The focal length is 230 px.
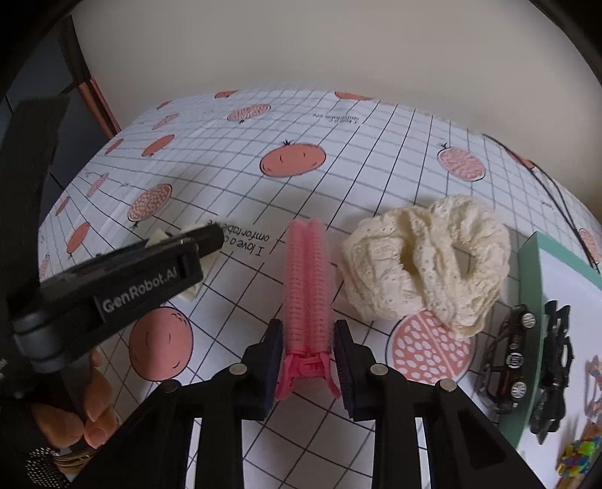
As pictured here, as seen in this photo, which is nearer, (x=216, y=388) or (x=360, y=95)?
(x=216, y=388)

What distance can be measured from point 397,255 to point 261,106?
35.1cm

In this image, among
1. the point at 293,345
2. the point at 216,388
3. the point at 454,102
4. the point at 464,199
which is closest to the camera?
the point at 216,388

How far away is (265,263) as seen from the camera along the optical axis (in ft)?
0.557

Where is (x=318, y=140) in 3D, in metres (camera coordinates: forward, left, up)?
(0.242, -0.015, 0.146)

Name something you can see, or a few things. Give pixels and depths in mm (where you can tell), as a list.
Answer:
- pink hair roller clip [307, 278]: 128 mm
- cream lace scrunchie [425, 263]
- black clip [553, 369]
- green-edged white tray [527, 271]
- toy car [512, 354]
- cream clip [192, 292]

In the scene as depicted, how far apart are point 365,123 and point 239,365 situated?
0.998ft

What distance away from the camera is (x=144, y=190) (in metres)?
0.248

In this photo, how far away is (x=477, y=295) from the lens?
118mm

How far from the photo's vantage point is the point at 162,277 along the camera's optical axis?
74 millimetres

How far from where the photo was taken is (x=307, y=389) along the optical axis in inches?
4.93

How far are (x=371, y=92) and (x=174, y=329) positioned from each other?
0.444 metres

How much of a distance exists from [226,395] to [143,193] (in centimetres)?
29.9

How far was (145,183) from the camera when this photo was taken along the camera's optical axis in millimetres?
257

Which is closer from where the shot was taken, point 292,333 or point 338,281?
point 292,333

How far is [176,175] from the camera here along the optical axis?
0.817ft

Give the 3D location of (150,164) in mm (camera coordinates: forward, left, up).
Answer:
(284, 248, 162)

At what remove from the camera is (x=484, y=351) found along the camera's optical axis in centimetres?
11.8
